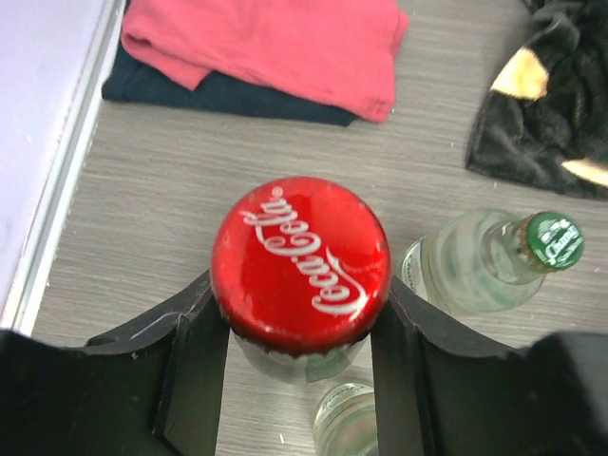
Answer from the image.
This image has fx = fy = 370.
closest to lens, the beverage bottle at (486, 261) or the red cap:
red cap
object width the red cap (cm):
4.8
